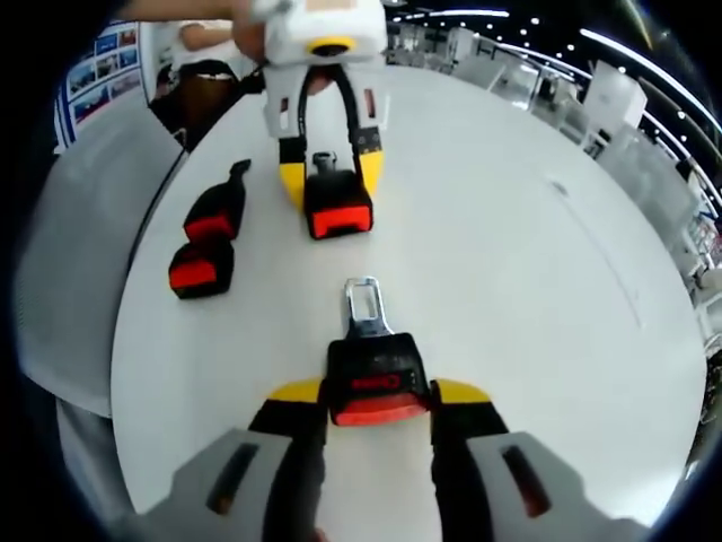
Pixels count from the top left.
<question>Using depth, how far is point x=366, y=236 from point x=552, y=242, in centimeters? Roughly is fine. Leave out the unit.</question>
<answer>21</answer>
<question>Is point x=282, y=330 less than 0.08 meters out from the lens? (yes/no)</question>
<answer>No</answer>
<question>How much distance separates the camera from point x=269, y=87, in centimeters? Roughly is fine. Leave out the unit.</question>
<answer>12</answer>
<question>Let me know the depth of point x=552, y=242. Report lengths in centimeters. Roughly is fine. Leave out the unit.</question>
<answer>21</answer>
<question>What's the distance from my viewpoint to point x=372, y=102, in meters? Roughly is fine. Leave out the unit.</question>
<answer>0.15</answer>
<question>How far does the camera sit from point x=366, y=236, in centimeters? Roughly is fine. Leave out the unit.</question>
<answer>19</answer>
